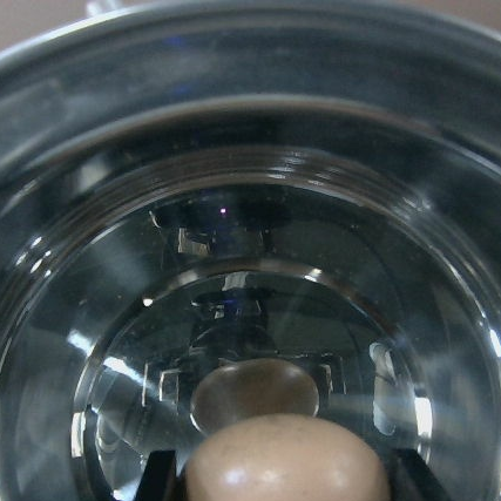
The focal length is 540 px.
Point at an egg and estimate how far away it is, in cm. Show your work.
Location: (285, 487)
Endpoints: (184, 488), (388, 488)
Apparent size = 388 − 184 = 204 px
Real size ≈ 5.5 cm
Depth = focal length × real size / apparent size = 540 × 5.5 / 204 = 14.6 cm
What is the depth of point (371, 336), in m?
0.201
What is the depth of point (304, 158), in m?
0.159
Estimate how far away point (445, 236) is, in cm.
17.5
